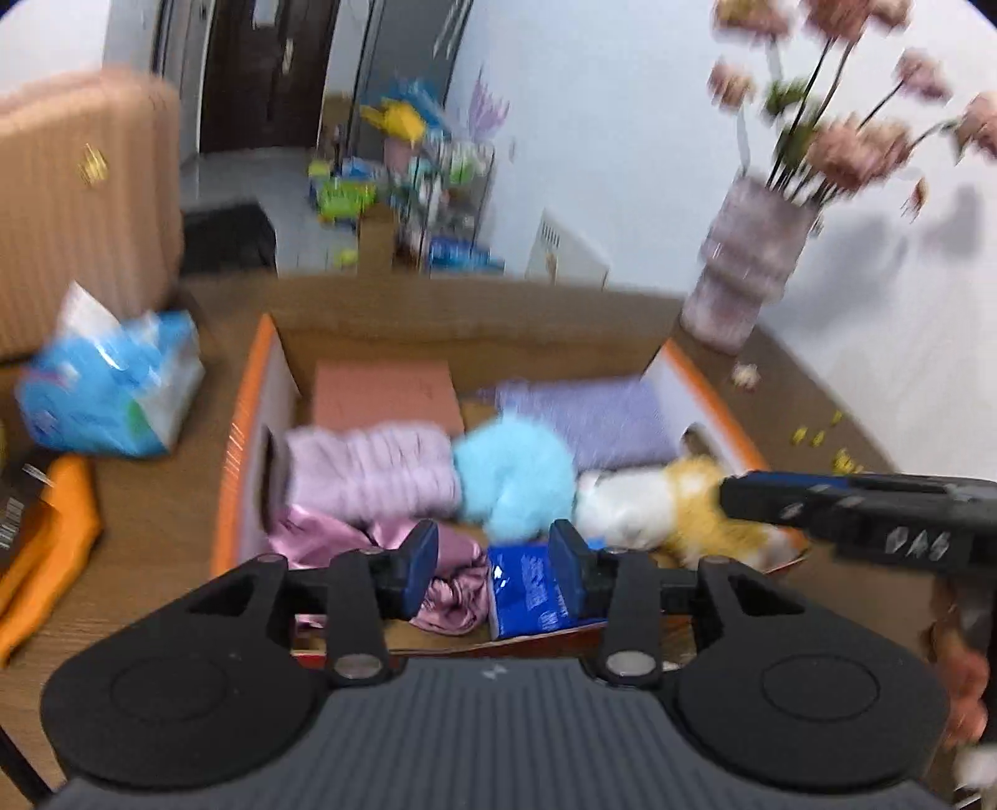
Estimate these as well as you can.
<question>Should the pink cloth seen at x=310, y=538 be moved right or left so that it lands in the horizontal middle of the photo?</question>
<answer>Right</answer>
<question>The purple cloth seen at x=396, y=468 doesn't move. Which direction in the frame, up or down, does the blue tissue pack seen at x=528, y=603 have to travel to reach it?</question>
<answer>Up</answer>
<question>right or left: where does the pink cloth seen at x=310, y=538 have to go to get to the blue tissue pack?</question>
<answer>Right</answer>
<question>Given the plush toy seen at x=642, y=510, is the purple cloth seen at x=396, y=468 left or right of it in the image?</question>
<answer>Left</answer>
